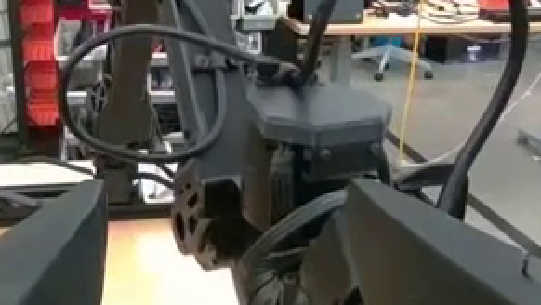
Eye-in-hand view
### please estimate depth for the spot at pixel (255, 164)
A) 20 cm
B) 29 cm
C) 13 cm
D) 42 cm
B

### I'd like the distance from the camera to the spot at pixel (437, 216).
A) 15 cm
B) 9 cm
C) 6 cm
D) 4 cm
B

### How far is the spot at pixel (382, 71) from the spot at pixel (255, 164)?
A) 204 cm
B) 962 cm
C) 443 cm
C

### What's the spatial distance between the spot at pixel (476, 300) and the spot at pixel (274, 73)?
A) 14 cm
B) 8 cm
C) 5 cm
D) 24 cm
D

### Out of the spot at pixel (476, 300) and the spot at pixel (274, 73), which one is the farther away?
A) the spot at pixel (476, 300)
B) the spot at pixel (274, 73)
B

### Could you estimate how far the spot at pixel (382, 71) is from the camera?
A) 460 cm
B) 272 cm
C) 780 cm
A

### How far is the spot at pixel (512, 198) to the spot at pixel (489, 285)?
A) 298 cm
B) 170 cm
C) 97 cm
A

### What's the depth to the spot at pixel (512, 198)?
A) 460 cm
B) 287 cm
B

